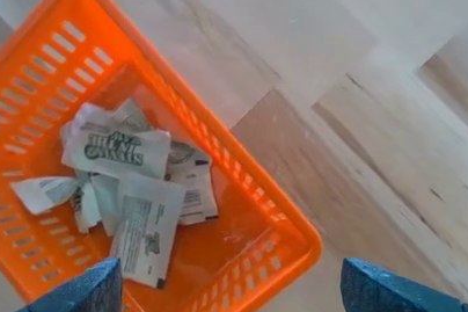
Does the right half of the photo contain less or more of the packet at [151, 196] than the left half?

less

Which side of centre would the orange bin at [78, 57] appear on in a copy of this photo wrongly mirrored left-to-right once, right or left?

right

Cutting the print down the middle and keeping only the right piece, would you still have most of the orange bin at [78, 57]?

no

